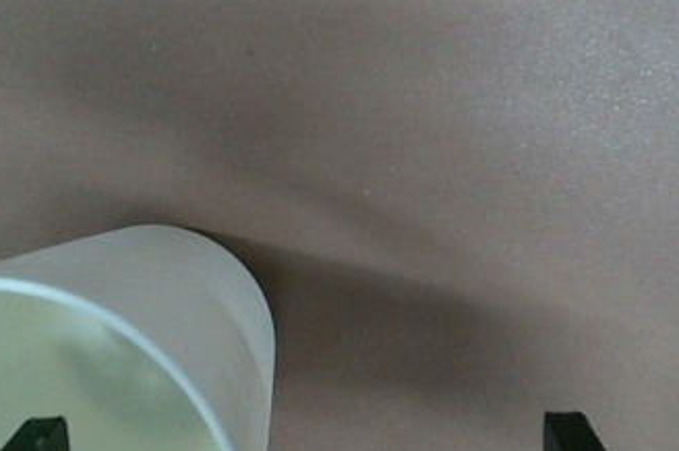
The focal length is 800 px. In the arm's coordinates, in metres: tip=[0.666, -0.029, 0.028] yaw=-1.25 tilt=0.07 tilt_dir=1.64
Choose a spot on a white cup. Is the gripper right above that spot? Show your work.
White cup: pixel (135, 336)
Spot straight below the gripper: (306, 425)
Gap right in the picture ≈ -0.017 m
Gap up in the picture ≈ 0.037 m
Picture right, in the arm's axes = (cos(yaw), sin(yaw)) = (cos(-1.25), sin(-1.25)) = (0.315, -0.949)
Picture up, in the arm's axes = (-sin(yaw), cos(yaw)) = (0.949, 0.315)
Move = gap right * picture right + gap up * picture up = -0.017 * (0.315, -0.949) + 0.037 * (0.949, 0.315) = (0.030, 0.028) m
New position = tip + move = (0.666, -0.029) + (0.030, 0.028) = (0.696, -0.001) m
Distance to move = sqrt(0.030^2 + 0.028^2) = 0.041 m
Lined up (within 0.02 m)? 0.041 >= 0.02, so no
